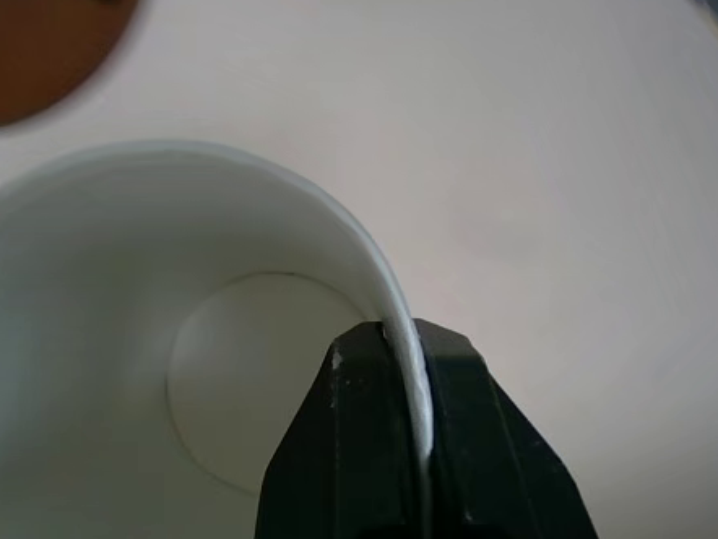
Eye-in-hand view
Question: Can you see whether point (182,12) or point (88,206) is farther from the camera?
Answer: point (182,12)

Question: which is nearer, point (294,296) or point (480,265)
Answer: point (294,296)

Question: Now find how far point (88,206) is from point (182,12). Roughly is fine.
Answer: around 13 centimeters

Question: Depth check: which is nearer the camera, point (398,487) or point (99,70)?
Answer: point (398,487)

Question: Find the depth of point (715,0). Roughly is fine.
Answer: around 17 centimeters

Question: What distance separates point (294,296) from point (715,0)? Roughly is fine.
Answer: around 13 centimeters

